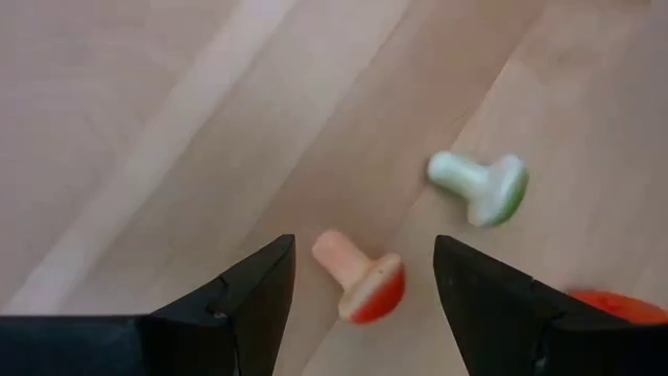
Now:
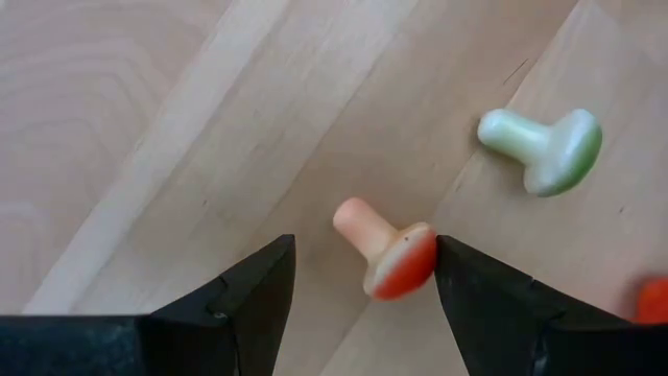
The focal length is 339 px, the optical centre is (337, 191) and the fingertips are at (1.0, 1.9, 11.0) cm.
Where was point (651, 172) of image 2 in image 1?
[569, 207]
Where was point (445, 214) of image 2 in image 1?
[402, 243]
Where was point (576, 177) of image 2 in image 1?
[510, 214]
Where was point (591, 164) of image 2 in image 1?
[521, 203]
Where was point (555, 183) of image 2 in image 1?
[493, 217]
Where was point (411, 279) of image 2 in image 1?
[383, 306]
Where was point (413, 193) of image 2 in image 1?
[373, 225]
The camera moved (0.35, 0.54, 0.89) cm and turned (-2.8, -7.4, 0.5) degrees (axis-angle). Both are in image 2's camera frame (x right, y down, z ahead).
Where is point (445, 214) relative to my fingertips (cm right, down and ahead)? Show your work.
Match in image 1: (402, 243)
Lens distortion: small
Without the rotation = (402, 243) rotated by (2.8, 7.4, -0.5) degrees = (449, 227)
Disparity in y = 227 - 214 = 13 px
Pixels from centre = 227 - 191 = 36 px
Depth = (focal length * move down - pixels from centre * move ahead) / disparity = (339 * 0.54 - 36 * 0.89) / 13 = (183.06 - 32.04) / 13 = 151.02 / 13 = 11.6 cm
Right of the camera = (x - centre x) * depth / focal length = (445 - 337) * 11.6 / 339 = 3.7 cm
Down from the camera = (y - centre y) * depth / focal length = (214 - 191) * 11.6 / 339 = 0.8 cm
Offset = (right, down, depth) - fingertips = (3.7, 0.8, 11.6) - (1.0, 1.9, 11.0) = (2.7, -1.1, 0.6) cm
If I closed now, would that point be between the fingertips? maybe
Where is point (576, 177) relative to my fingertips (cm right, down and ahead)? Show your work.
Match in image 1: (510, 214)
Lens distortion: small
Without the rotation = (510, 214) rotated by (2.8, 7.4, -0.5) degrees = (569, 197)
Disparity in y = 197 - 177 = 20 px
Pixels from centre = 197 - 191 = 6 px
Depth = (focal length * move down - pixels from centre * move ahead) / disparity = (339 * 0.54 - 6 * 0.89) / 20 = (183.06 - 5.34) / 20 = 177.72 / 20 = 8.9 cm
Right of the camera = (x - centre x) * depth / focal length = (576 - 337) * 8.9 / 339 = 6.3 cm
Down from the camera = (y - centre y) * depth / focal length = (177 - 191) * 8.9 / 339 = -0.4 cm
Offset = (right, down, depth) - fingertips = (6.3, -0.4, 8.9) - (1.0, 1.9, 11.0) = (5.3, -2.3, -2.1) cm
If I closed now, would that point be between the fingertips? no
